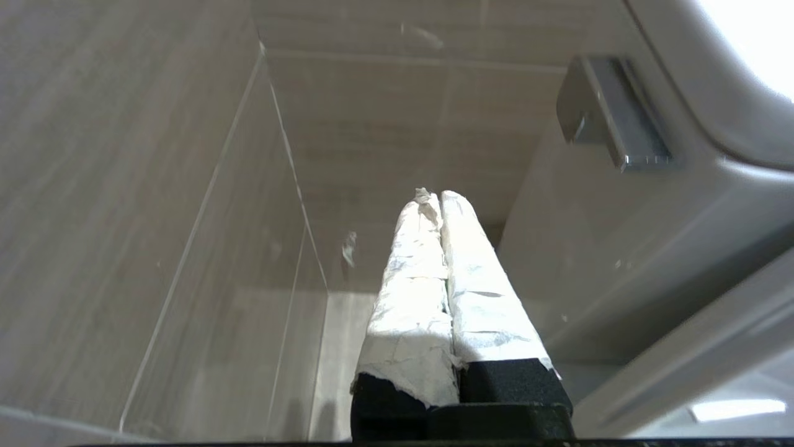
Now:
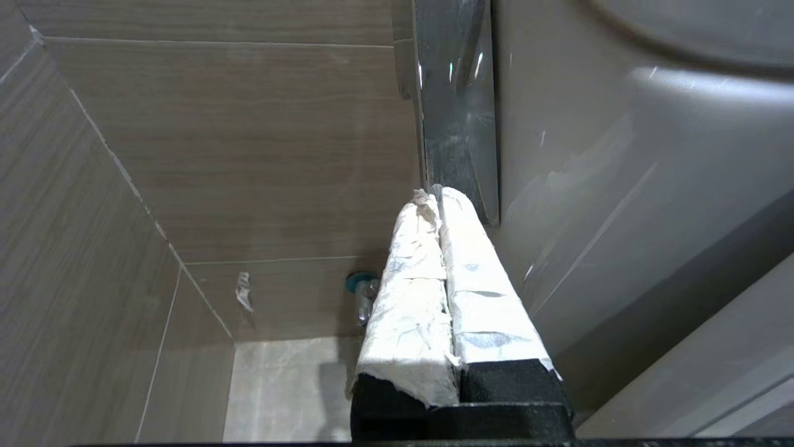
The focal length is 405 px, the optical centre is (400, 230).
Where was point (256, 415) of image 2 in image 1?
[345, 351]
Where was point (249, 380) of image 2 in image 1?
[337, 324]
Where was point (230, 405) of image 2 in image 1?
[321, 341]
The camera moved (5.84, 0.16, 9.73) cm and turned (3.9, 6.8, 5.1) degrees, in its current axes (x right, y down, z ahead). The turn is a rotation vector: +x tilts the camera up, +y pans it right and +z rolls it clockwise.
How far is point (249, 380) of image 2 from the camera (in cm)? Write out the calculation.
In image 1: (337, 324)
Lens distortion: small
Corrected for the turn = (337, 324) rotated by (-3.9, -6.8, -5.1) degrees = (295, 364)
Parallax in x = 295 − 249 = 46 px
Pixels from centre = 295 − 400 = -105 px
Depth = (focal length × move right − pixels from centre × move ahead) ÷ parallax = (405 × 5.84 − (-105) × 9.73) ÷ 46 = (2365.2 − (-1021.65)) ÷ 46 = 3386.85 ÷ 46 = 73.6 cm
